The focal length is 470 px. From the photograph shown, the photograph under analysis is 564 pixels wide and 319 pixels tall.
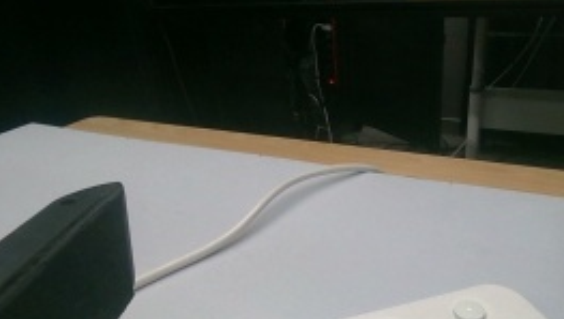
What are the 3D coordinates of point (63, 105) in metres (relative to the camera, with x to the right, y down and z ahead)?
(-0.523, -0.128, 1.135)

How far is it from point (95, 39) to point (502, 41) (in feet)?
4.672

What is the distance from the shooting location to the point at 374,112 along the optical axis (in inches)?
78.89

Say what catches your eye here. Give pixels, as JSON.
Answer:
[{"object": "cable", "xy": [251, 219]}]

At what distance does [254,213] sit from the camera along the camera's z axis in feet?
1.194

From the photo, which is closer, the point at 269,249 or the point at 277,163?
the point at 269,249

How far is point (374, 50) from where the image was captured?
6.252 ft

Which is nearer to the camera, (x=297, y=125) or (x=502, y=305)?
(x=502, y=305)

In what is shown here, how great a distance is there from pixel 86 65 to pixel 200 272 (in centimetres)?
104.1

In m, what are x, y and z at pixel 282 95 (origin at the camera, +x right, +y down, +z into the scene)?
(0.002, -0.236, 1.725)

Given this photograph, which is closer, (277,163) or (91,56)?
(277,163)

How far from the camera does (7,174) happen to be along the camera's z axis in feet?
1.714

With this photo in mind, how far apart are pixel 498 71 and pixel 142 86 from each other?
1.320 metres

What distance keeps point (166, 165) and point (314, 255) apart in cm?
23.6

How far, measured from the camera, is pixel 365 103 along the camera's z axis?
2.021 meters

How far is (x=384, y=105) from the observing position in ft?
6.413

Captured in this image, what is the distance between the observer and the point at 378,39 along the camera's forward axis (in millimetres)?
1880

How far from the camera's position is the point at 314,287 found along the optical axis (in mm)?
294
